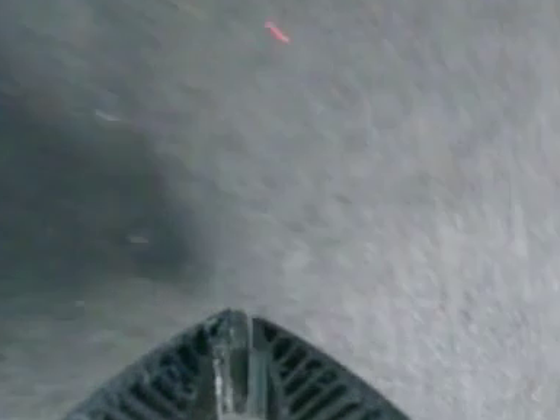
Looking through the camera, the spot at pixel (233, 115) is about 141 millimetres away.
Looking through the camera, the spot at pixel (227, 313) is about 131 millimetres away.
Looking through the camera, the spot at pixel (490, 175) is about 151 millimetres away.
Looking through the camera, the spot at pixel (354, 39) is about 141 millimetres away.
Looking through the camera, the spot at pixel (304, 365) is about 115 millimetres away.
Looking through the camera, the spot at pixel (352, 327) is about 155 millimetres away.
